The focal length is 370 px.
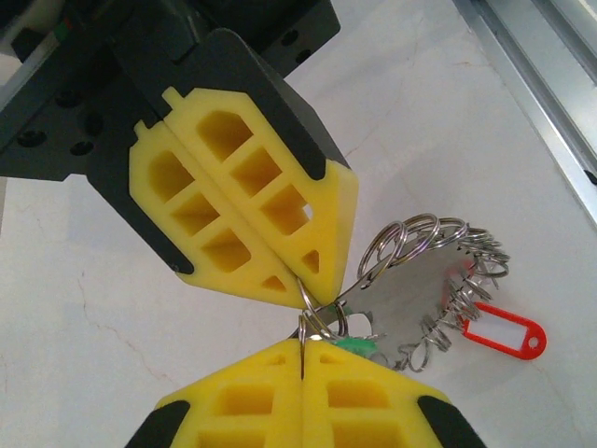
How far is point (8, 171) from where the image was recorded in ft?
0.325

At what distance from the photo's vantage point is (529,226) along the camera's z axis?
0.220 metres

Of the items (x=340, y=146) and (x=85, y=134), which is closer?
(x=85, y=134)

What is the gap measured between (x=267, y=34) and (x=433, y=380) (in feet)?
0.694

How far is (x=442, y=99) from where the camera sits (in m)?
0.269

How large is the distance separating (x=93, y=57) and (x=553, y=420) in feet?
0.834

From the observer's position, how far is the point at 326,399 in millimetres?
64

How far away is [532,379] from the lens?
7.87 inches

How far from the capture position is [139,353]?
35.8 centimetres

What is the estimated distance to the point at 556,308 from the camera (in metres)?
0.203

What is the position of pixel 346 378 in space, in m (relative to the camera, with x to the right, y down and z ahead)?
(0.009, 0.030, 0.071)

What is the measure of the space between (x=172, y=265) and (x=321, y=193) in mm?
43

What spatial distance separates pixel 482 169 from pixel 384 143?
2.92 inches

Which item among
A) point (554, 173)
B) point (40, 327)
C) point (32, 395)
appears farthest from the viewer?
point (40, 327)

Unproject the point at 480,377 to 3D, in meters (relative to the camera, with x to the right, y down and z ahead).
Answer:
(0.106, 0.090, 0.212)

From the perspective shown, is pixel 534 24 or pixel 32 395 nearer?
pixel 534 24

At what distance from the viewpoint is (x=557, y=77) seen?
9.22 inches

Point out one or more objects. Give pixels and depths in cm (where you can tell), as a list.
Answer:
- red tag (505,335): 21.2 cm
- keyring (437,234)
